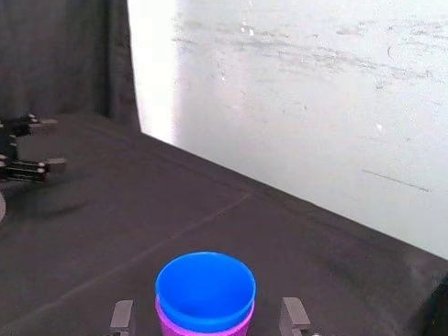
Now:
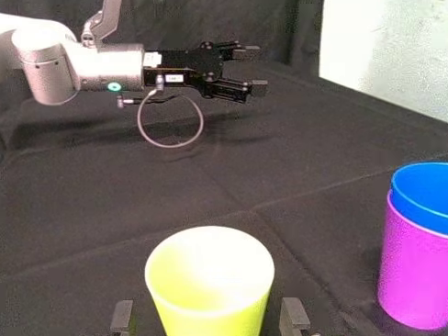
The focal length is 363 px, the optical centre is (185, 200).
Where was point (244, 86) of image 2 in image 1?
[40, 167]
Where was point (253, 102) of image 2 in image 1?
[69, 164]
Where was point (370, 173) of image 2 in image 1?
[174, 235]
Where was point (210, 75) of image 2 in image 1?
[1, 159]
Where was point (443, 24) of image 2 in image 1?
[228, 79]
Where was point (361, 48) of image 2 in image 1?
[172, 95]
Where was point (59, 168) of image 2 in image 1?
out of view
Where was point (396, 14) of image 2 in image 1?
[193, 68]
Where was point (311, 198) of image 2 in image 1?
[120, 274]
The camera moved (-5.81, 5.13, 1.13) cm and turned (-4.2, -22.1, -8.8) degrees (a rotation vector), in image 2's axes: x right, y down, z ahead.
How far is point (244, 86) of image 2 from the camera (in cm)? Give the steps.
Same point in image 1: (40, 167)
Lens distortion: small
Without the rotation = (40, 167) rotated by (4.2, 22.1, 8.8) degrees = (194, 133)
Disparity in x = 194 - 244 = -50 px
Pixels from centre = 194 - 185 = 9 px
Depth = (focal length * move right - pixels from centre * move ahead) / disparity = (363 * (-5.81) - 9 * 1.13) / (-50) = (-2109.03 - 10.17) / (-50) = -2119.2 / (-50) = 42.4 cm
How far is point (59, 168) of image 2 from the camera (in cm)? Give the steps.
Same point in image 1: out of view, so can't triangulate
Depth by eye: about 47.5 cm
